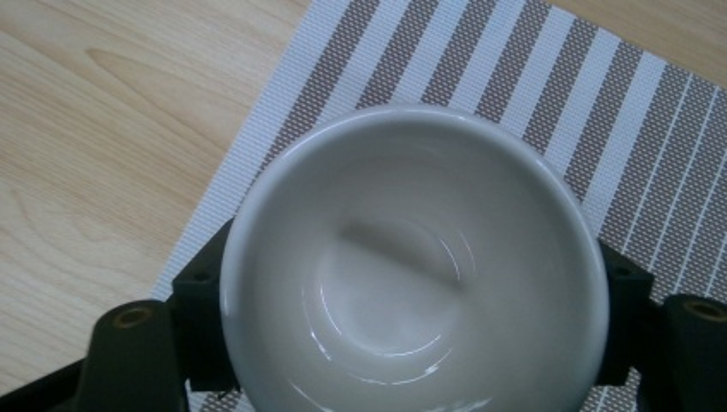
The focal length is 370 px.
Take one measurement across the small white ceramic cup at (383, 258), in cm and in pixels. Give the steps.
Actual size ≈ 7.2 cm
Edge pixels: (225, 258), (600, 258)
Size in the image = 600 - 225 = 375 px
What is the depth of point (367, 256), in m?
0.116
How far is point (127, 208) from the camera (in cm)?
14.4
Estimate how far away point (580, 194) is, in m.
0.155
